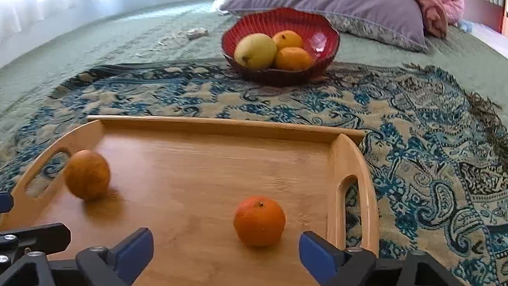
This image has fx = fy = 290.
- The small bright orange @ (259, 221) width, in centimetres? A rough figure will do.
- 4 centimetres.
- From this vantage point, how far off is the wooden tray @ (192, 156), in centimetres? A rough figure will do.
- 33 centimetres.
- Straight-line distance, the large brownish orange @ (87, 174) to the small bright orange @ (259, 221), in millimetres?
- 173 millimetres.
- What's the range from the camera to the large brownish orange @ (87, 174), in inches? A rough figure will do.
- 10 inches.
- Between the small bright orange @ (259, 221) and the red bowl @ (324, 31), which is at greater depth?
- The red bowl.
